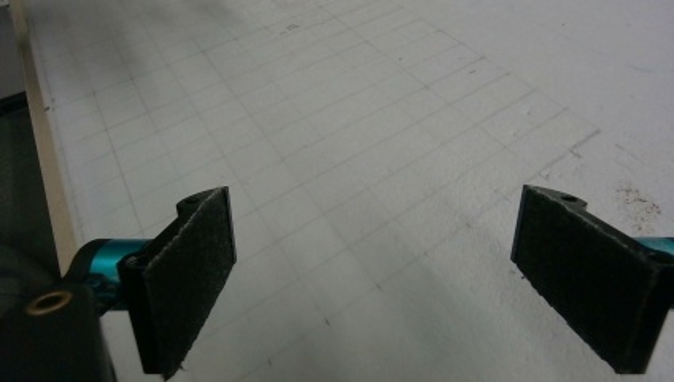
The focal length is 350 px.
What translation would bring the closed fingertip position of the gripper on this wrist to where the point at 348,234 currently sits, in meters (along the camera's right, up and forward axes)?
(-0.004, -0.012, 0.036)

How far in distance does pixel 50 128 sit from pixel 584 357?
0.278 metres

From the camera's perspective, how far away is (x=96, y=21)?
0.875 feet

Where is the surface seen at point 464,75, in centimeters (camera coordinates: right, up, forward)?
(7.7, 6.9, 20.6)

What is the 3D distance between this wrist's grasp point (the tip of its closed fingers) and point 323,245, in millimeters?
40

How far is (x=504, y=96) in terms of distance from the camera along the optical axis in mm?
194

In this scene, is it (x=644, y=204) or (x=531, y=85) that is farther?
(x=531, y=85)

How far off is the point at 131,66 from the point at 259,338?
0.204 meters

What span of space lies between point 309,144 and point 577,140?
13.6cm

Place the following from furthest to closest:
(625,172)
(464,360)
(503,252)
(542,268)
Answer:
1. (625,172)
2. (503,252)
3. (464,360)
4. (542,268)

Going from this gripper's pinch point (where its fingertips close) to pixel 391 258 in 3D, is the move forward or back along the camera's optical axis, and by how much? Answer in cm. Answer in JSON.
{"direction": "forward", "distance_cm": 2.8}

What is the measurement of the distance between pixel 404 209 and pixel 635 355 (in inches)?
3.76

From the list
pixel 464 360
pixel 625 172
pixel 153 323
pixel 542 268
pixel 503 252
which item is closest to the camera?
pixel 153 323

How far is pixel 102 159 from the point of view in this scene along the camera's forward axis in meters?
0.181

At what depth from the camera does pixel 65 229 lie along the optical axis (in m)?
0.157

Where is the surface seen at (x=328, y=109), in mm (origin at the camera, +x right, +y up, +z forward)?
(-5, 46, 195)

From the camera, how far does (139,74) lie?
224 millimetres

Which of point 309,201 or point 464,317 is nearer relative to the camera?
point 464,317

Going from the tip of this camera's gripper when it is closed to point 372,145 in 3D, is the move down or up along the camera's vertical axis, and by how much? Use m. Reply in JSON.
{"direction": "up", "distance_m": 0.030}

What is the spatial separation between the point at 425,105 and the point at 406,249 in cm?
9.0

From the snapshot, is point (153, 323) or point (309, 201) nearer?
point (153, 323)

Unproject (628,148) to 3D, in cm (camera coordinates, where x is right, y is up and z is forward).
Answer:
(14.3, 2.0, 16.8)

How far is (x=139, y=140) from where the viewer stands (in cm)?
18.8

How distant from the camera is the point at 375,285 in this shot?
134mm

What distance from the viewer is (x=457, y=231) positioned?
146mm

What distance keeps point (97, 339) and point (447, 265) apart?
0.392 ft

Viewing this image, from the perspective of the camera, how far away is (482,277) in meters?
0.134
